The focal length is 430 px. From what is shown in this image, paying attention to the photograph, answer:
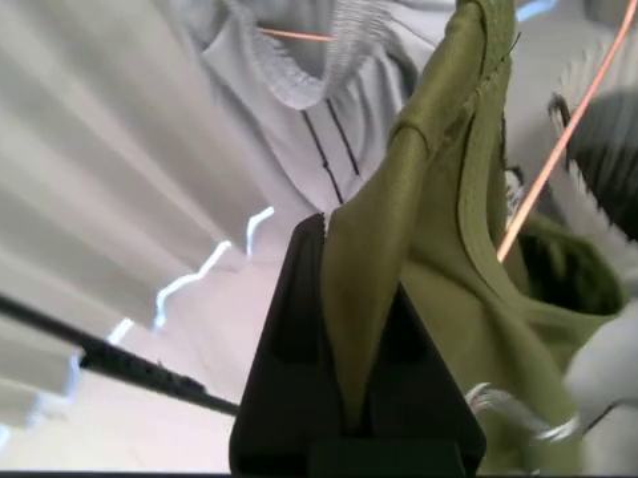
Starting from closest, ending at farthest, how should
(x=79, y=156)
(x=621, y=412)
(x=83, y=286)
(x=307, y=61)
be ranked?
(x=307, y=61) < (x=621, y=412) < (x=79, y=156) < (x=83, y=286)

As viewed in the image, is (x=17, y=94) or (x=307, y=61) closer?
(x=307, y=61)

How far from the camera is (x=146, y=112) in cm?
106.0

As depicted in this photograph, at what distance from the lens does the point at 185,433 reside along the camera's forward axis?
1.242 metres

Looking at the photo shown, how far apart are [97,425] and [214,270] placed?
628mm

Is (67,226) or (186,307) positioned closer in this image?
(67,226)

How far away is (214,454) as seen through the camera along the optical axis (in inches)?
46.63

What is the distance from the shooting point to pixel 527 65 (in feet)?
5.052

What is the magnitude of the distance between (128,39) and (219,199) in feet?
1.817

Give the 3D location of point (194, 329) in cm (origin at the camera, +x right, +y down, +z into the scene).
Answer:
(-41.5, 30.5, 142.0)

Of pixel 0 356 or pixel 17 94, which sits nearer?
pixel 17 94

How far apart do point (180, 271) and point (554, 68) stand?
1443 millimetres

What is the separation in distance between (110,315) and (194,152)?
59.9 centimetres

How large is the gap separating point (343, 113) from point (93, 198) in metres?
0.911

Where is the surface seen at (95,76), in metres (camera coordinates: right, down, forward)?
(-0.504, -0.367, 0.940)

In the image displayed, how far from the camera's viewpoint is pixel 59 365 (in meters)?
1.441

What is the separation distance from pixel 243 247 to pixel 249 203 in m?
0.162

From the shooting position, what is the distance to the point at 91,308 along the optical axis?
1289 mm

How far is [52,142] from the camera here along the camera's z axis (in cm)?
96.9

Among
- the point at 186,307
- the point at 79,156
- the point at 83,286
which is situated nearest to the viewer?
the point at 79,156

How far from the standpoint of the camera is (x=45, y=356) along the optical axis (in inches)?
54.84

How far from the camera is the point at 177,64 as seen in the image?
1032 mm

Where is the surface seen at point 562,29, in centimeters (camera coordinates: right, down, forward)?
(85.8, -74.0, 157.2)
